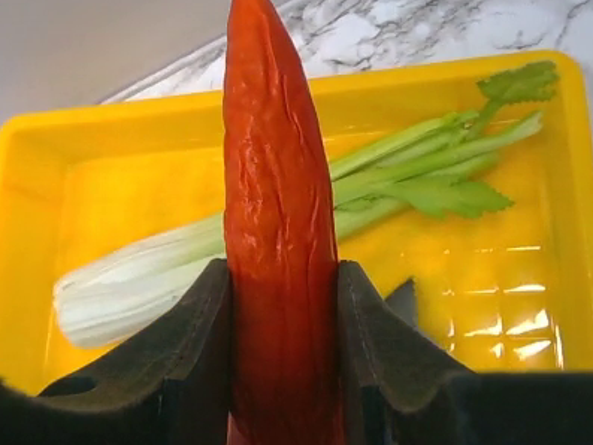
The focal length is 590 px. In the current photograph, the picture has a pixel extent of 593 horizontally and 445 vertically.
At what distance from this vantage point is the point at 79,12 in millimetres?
387

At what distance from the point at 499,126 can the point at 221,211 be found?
7.21 inches

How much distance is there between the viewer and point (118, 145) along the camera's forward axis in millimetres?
425

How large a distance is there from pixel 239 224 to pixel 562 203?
0.791 feet

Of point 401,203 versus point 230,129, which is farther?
point 401,203

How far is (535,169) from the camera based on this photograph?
1.139 ft

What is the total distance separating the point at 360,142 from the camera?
15.22 inches

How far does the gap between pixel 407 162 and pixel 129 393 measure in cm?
29.7

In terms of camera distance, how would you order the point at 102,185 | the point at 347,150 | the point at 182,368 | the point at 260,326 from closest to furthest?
the point at 182,368
the point at 260,326
the point at 347,150
the point at 102,185

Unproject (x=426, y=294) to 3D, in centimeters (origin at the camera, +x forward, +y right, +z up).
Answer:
(35.5, 7.9, -4.4)

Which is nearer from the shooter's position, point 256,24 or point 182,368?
point 182,368

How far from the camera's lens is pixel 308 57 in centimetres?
42.0

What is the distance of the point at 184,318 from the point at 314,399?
40 mm

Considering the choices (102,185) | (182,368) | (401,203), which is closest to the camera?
(182,368)

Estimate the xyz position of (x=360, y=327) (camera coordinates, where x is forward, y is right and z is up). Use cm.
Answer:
(9.9, 1.1, -1.7)

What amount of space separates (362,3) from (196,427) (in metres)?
0.389

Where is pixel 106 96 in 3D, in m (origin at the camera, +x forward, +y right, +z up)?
(0.468, -0.151, 0.101)

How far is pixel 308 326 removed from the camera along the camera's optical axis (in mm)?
130

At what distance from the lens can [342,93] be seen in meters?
0.339

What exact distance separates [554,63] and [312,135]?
0.738 feet

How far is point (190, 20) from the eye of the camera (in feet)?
1.403

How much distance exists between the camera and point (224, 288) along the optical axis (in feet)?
0.400

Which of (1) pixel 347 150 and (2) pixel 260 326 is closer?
(2) pixel 260 326
